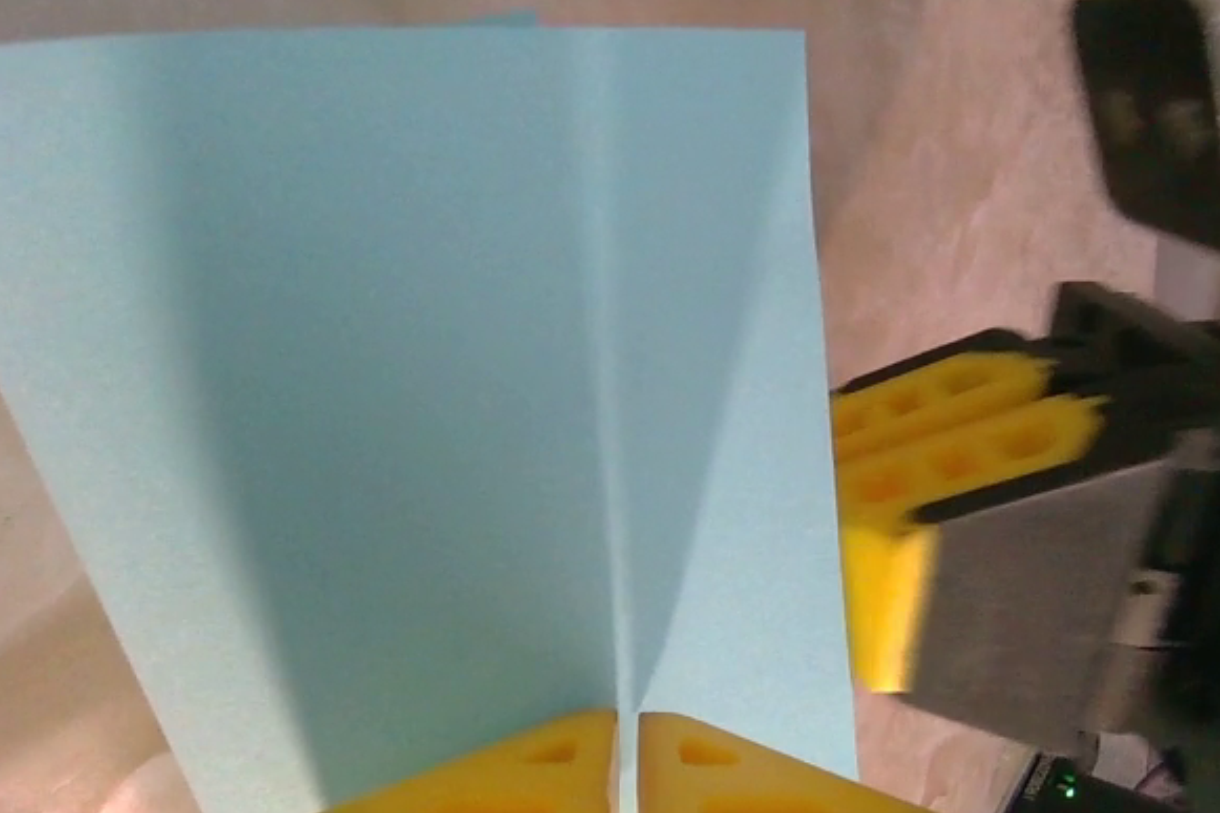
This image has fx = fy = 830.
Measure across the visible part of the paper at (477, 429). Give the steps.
Real size ≈ 9.1 cm
Opposite edges: (36, 463), (823, 404)
Size in pixels = √((823 - 36)² + (463 - 404)²) = 789 px
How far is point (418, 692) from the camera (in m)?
0.093
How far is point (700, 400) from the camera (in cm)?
9.7
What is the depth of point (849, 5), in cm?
20.3
